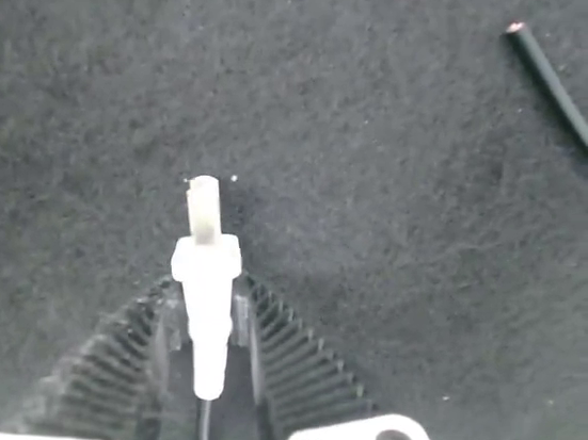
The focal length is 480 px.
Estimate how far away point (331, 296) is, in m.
0.13
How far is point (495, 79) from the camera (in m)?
0.12
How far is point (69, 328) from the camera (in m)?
0.13
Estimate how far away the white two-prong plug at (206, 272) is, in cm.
12.0
